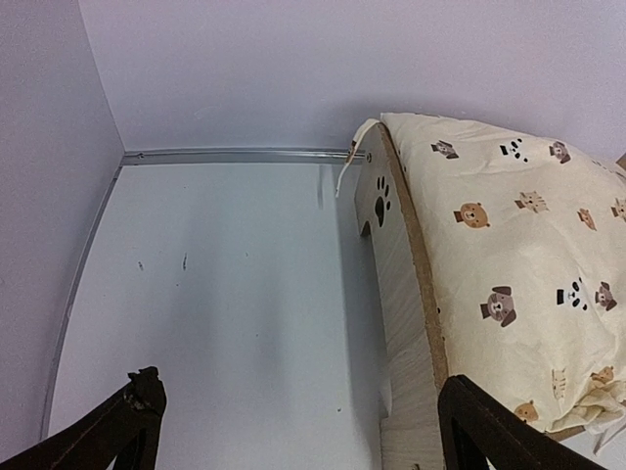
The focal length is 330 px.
**Is the footboard @ (391, 264) nearer than 700 mm to the camera or not? Answer yes or no.**
yes

**Is the spot at pixel (81, 22) nearer than 600 mm to the camera or not? Answer yes or no.**
yes

**Is the paw-print cut-out @ (381, 195) nearer than 600 mm to the camera or not? Answer yes or no.**
yes

**Is the spot at pixel (535, 297) nearer than 300 mm to the camera or not? Answer yes or no.**
yes

**Is the spot at pixel (199, 68) nearer than 200 mm to the camera or not? Answer yes or no.**
no

**Is the spot at pixel (109, 146) nearer than 300 mm to the camera or not? Answer yes or no.**
no

**does the camera sit more than 900 mm from the spot at pixel (478, 23)
Answer yes or no.**
no

